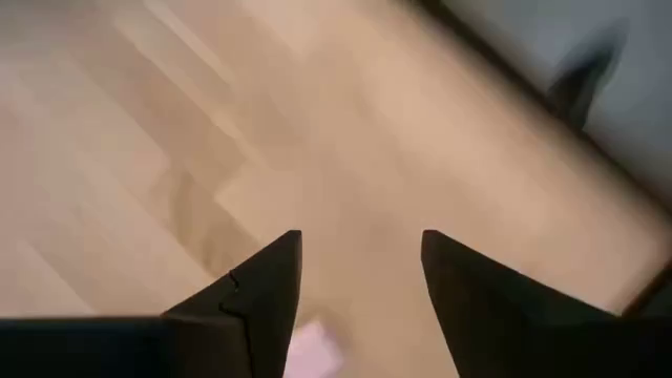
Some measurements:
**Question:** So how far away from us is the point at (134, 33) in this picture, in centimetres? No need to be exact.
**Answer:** 31 cm

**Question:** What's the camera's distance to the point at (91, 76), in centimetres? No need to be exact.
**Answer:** 30 cm

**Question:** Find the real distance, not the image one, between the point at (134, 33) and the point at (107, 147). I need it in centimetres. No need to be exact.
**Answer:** 11 cm

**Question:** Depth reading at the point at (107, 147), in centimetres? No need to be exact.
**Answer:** 30 cm

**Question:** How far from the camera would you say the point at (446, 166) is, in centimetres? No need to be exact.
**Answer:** 29 cm

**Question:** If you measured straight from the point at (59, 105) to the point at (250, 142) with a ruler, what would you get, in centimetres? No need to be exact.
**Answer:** 18 cm

